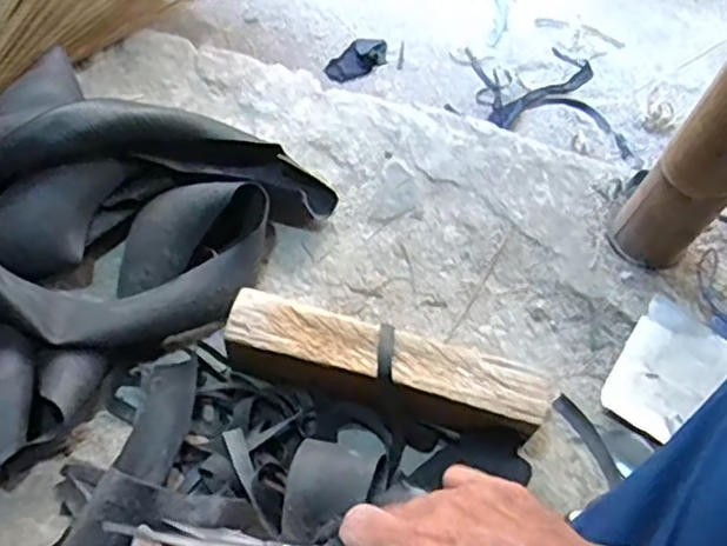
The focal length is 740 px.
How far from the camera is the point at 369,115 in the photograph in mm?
946

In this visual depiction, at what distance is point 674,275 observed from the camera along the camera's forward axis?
842 mm

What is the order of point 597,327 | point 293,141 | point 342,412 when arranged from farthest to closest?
point 293,141 > point 597,327 > point 342,412

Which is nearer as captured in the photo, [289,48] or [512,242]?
[512,242]

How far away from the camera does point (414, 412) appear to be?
70.6 cm

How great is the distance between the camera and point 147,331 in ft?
2.382

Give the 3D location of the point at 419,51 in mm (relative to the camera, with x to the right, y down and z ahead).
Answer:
(113, -449, 1501)

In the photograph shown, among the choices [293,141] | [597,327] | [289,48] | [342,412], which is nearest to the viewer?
[342,412]

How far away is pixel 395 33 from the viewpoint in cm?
154.1

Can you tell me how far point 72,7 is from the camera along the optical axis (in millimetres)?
925

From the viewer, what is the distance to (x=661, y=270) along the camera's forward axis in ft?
2.768

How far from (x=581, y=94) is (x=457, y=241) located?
0.764 m

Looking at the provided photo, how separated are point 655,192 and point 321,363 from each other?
38.0 centimetres

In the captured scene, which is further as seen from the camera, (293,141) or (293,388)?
(293,141)

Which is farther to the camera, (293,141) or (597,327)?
(293,141)

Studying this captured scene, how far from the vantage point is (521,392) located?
68.3 centimetres

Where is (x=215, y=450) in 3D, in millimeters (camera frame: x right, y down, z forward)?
(-136, 164, 684)

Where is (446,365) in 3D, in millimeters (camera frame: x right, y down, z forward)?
(78, 86, 693)

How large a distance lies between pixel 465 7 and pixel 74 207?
3.589 ft

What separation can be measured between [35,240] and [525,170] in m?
0.566

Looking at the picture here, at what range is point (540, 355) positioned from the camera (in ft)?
2.622

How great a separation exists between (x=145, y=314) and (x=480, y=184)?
42.2 cm

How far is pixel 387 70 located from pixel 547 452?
3.068ft
